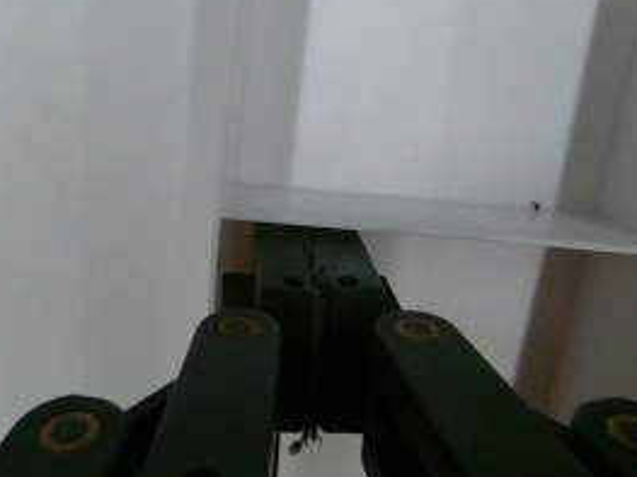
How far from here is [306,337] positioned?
8.4cm

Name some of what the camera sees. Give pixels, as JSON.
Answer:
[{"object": "white divider", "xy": [446, 221]}]

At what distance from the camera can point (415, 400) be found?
0.212 ft

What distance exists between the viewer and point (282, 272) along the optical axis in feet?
0.289

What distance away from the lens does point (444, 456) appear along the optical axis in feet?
0.191

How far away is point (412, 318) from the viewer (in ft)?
0.262

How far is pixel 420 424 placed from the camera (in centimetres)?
6.3

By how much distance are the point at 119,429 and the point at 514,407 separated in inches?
1.74

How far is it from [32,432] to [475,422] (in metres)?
0.049

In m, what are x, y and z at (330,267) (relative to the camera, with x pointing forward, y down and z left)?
(0.090, 0.005, -0.002)

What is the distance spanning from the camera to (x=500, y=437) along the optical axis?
0.191 feet

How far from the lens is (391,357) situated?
0.071m

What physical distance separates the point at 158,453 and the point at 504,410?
3.8cm

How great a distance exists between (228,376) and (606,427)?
42mm

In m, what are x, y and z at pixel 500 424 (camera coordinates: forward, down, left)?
(0.060, 0.020, -0.019)
